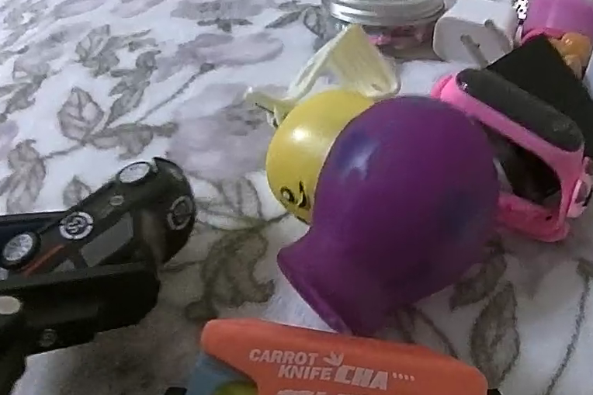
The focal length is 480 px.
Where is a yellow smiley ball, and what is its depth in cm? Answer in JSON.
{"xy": [299, 146], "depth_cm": 14.1}
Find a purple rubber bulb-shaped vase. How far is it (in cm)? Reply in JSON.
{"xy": [407, 188], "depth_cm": 11.5}
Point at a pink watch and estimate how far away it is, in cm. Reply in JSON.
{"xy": [545, 167], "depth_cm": 14.3}
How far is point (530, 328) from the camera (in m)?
0.141
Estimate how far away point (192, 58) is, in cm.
24.8
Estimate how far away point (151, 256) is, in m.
0.129
